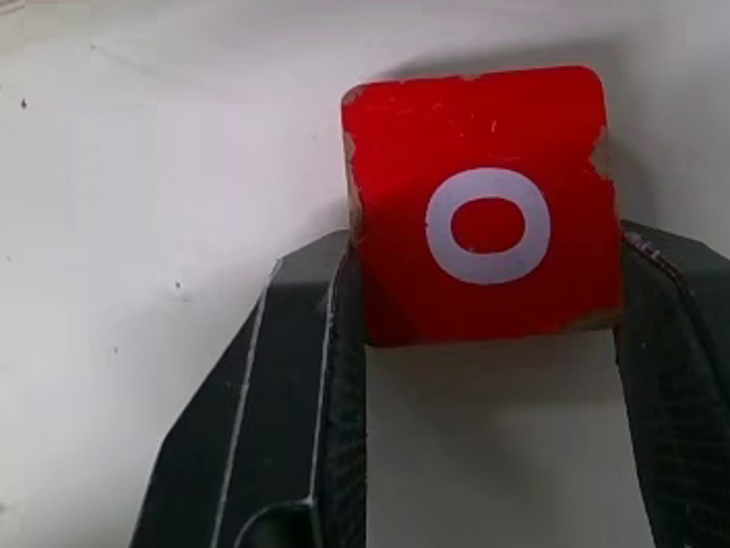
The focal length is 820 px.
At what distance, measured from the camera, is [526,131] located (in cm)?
9.1

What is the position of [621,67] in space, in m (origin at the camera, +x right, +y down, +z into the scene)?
(0.037, -0.030, 0.113)

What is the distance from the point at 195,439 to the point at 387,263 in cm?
3.4

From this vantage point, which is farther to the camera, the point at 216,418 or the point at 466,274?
the point at 466,274

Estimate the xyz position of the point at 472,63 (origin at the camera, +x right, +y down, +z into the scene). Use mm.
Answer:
(15, -30, 112)

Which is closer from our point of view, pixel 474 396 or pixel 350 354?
pixel 350 354

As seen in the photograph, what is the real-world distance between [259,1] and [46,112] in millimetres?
33

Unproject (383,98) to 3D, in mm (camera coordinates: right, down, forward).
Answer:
(2, -21, 94)

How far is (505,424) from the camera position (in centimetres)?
10.5

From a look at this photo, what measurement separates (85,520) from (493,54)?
0.08m

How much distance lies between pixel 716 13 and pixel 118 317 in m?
0.10

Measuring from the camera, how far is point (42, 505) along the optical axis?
0.366 ft

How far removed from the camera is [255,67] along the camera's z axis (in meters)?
0.11

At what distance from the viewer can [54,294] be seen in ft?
0.38

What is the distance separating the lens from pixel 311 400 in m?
0.07

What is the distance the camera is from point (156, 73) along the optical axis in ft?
0.37

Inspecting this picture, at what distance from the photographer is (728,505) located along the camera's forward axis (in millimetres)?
64

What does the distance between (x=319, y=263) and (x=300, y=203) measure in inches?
1.16

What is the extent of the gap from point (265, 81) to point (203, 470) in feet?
0.21

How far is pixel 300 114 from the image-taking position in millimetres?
113
